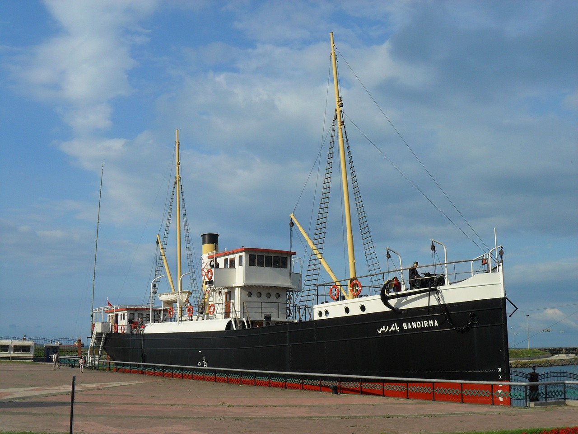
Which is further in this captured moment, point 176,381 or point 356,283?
point 176,381

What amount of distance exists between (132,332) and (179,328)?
11993 millimetres

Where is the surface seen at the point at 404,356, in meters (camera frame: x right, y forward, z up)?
(4.04, 18.88, -4.86)

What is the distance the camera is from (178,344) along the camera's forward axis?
3141 centimetres

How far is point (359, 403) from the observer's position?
1658 cm

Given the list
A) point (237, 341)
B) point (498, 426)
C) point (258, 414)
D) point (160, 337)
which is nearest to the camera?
point (498, 426)

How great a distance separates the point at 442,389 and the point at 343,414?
501cm

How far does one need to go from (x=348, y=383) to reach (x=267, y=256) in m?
10.1

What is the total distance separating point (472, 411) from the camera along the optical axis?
1441cm

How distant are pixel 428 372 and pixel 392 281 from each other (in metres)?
3.38

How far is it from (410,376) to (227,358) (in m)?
11.2

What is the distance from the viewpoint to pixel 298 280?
100ft

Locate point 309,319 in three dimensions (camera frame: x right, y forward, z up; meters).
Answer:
(0.94, 24.09, -4.57)

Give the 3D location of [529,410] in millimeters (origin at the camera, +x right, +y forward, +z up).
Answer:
(6457, 14453, -5186)

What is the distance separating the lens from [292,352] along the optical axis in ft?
76.0

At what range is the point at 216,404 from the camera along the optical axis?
16.5 metres

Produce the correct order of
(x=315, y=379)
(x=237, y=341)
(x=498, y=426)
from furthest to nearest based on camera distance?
(x=237, y=341) → (x=315, y=379) → (x=498, y=426)

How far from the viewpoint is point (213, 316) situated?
2998cm

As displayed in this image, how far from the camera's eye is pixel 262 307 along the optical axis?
29.3m

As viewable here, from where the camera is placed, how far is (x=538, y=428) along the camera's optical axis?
1092 centimetres

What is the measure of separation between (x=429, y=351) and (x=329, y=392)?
463cm

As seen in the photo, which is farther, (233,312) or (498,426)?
(233,312)
